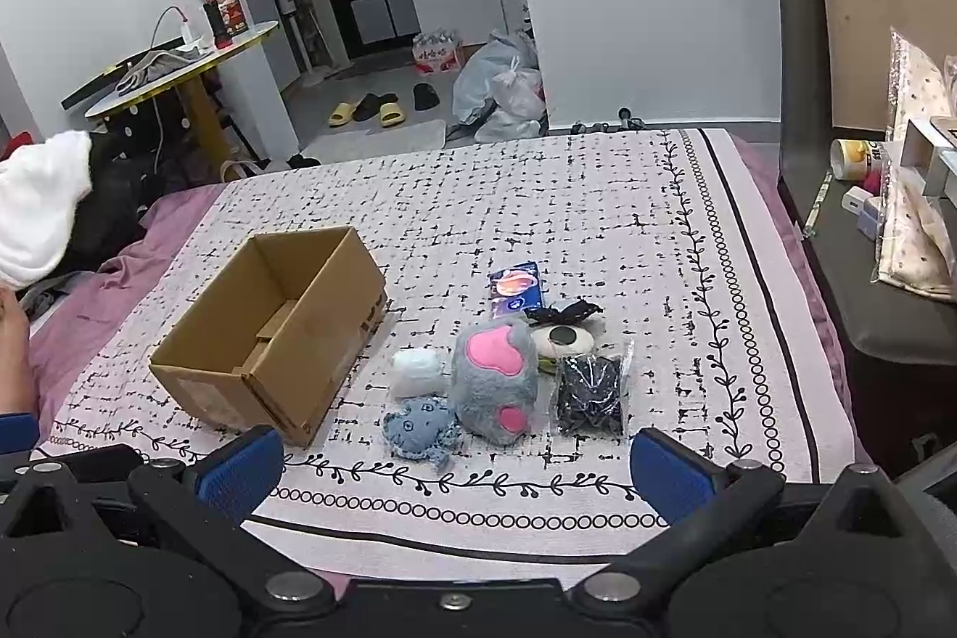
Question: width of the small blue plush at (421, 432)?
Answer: The small blue plush at (421, 432): about 6.8 cm.

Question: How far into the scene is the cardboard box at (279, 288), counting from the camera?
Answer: It's 63.9 cm away.

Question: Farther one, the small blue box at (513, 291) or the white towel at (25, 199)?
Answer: Probably the white towel.

